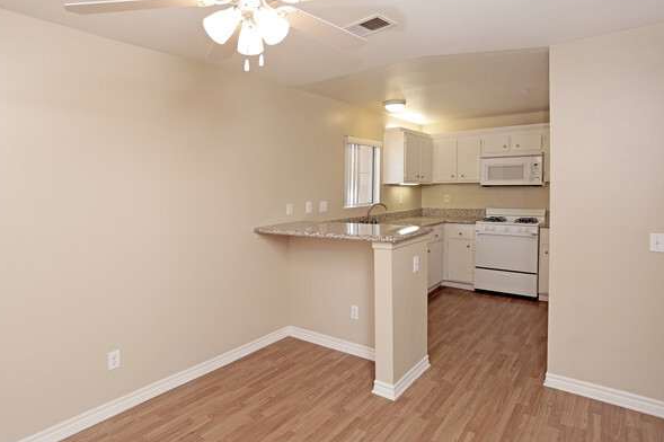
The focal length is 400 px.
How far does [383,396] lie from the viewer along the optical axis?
266 centimetres

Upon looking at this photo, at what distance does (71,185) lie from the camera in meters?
2.34

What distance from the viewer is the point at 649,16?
2192 mm

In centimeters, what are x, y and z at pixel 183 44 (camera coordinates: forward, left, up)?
(258, 95, 113)

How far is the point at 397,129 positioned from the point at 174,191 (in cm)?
320

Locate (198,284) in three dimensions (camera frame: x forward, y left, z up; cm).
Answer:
(302, 101, -48)

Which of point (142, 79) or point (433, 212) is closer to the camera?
point (142, 79)

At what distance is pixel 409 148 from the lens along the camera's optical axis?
17.2 feet

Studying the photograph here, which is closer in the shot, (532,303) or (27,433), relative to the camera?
(27,433)

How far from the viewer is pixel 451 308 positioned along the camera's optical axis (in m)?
4.53

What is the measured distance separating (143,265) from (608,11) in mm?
3135

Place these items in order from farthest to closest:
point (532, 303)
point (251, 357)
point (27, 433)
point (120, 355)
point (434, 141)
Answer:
point (434, 141) → point (532, 303) → point (251, 357) → point (120, 355) → point (27, 433)

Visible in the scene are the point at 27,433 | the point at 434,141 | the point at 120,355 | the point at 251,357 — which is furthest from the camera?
the point at 434,141

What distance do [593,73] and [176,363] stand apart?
3.43 metres

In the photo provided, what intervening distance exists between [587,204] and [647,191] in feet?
1.03

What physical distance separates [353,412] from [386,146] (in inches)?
141

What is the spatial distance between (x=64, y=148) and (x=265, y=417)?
1985mm

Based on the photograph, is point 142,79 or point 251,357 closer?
point 142,79

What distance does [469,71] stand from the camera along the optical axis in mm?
3289

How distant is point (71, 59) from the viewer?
2.32m

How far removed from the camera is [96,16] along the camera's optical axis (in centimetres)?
216

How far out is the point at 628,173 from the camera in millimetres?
2434

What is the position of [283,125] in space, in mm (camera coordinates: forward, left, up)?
(3674, 445, 874)
